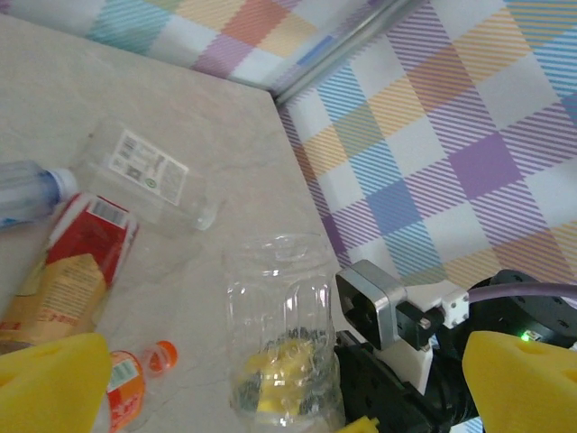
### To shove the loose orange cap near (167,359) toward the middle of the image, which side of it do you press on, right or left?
left

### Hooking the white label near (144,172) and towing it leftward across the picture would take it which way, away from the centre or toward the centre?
away from the centre

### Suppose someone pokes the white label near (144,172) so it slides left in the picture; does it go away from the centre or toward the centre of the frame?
away from the centre

